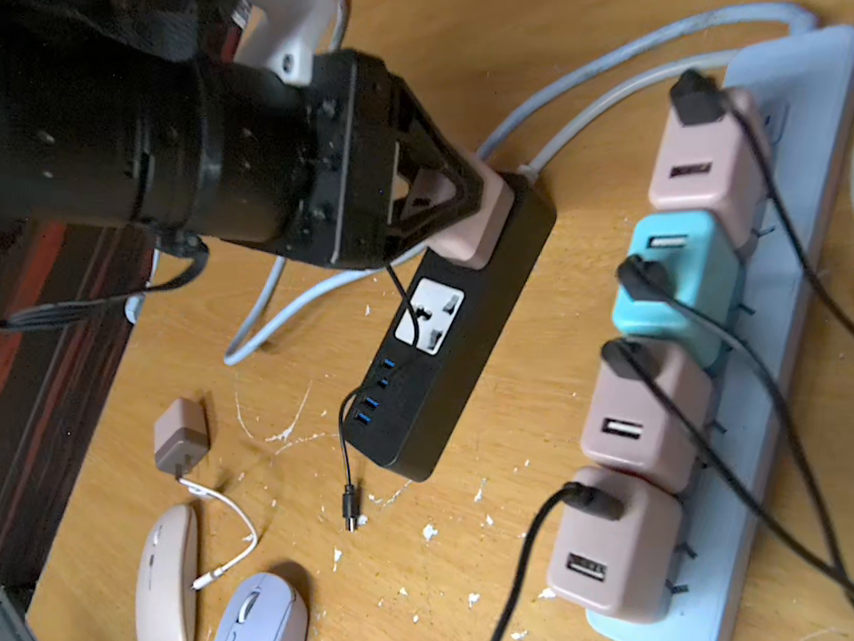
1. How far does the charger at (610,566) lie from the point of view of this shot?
The photo places the charger at (610,566) at a depth of 0.18 meters.
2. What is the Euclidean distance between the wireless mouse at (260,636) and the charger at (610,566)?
The vector from the wireless mouse at (260,636) to the charger at (610,566) has a length of 0.22 meters.
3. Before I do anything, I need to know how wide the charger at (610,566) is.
The span of the charger at (610,566) from edge to edge is 0.04 meters.
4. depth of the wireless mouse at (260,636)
The range from the camera to the wireless mouse at (260,636) is 0.34 meters.
